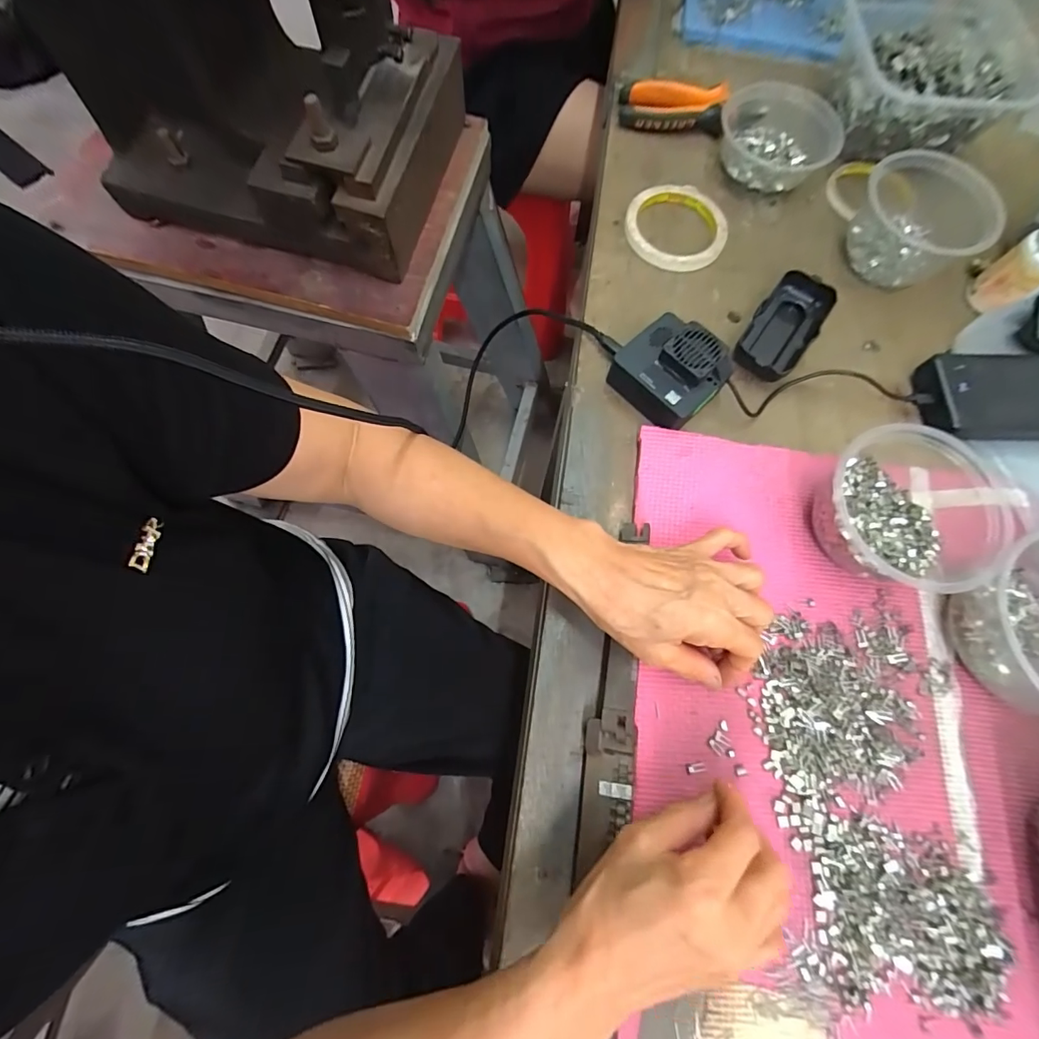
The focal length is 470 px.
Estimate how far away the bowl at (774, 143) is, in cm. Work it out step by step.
Edge pixels: (720, 139), (845, 138)
True span ≈ 12.7 cm
Span in the image = sqrt((845 - 720)^2 + (139 - 138)^2) = 125 px
Depth = focal length * true span / span in the image = 470 * 12.7 / 125 = 47.8 cm
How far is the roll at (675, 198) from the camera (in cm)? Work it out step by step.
Edge pixels: (624, 228), (728, 228)
True span ≈ 10.1 cm
Span in the image = 728 - 624 = 104 px
Depth = focal length * true span / span in the image = 470 * 10.1 / 104 = 45.6 cm
